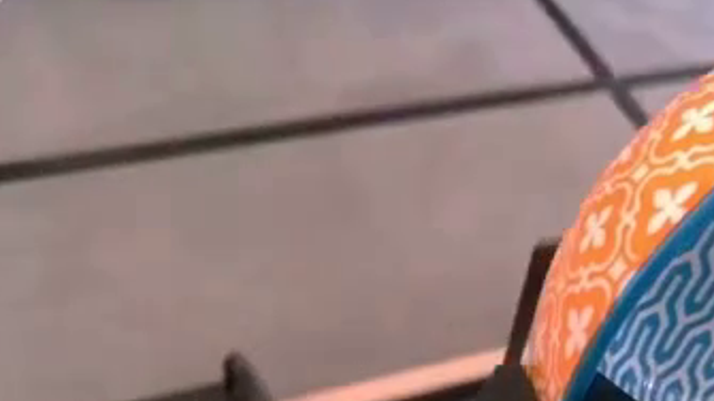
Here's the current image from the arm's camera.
Which one is more distant from the lens: pixel (455, 173) or pixel (602, 280)? pixel (455, 173)
Which is farther away in this picture, pixel (401, 323) or pixel (69, 60)? pixel (69, 60)
Say which is more distant from the camera: pixel (5, 28) or pixel (418, 182). pixel (5, 28)
